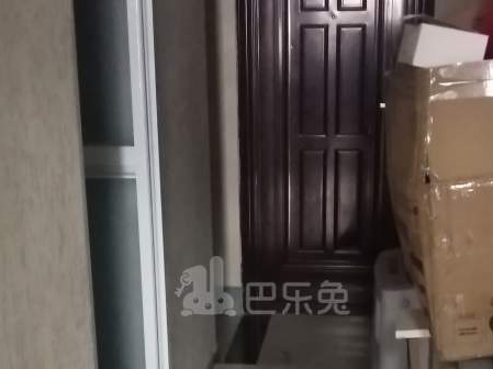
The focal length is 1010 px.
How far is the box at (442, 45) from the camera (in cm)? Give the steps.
Endpoints: (400, 40), (485, 57)
True span ≈ 19.8 cm
Span in the image = √((485 - 400)² + (57 - 40)²) = 87 px
Depth = focal length × true span / span in the image = 1010 × 19.8 / 87 = 229.9 cm
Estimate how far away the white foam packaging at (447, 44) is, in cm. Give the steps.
Endpoints: (399, 38), (485, 57)
True span ≈ 19.9 cm
Span in the image = √((485 - 399)² + (57 - 38)²) = 88 px
Depth = focal length × true span / span in the image = 1010 × 19.9 / 88 = 228.4 cm
